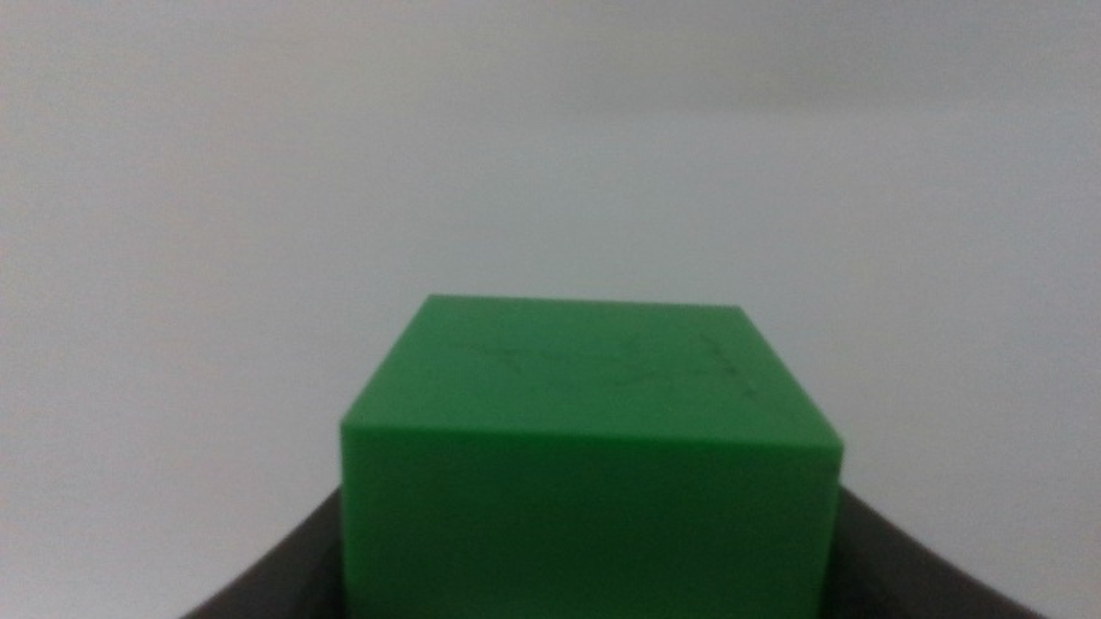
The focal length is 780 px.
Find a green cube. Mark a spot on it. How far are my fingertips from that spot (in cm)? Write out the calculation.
Where the fingertips would meet: at (575, 512), depth: about 11.9 cm
Green cube: at (585, 456), depth: about 8.7 cm
Ahead = object depth - fingertip depth = 8.7 - 11.9 = -3.2 cm
Right of the fingertips: about 0.0 cm
Down from the fingertips: about -1.5 cm
Total distance = sqrt(ahead^2 + right^2 + down^2) = sqrt((-3.2)^2 + 0.0^2 + (-1.5)^2) = 3.5 cm
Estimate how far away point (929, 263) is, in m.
0.207
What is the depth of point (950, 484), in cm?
21.7
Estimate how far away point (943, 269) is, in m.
0.207
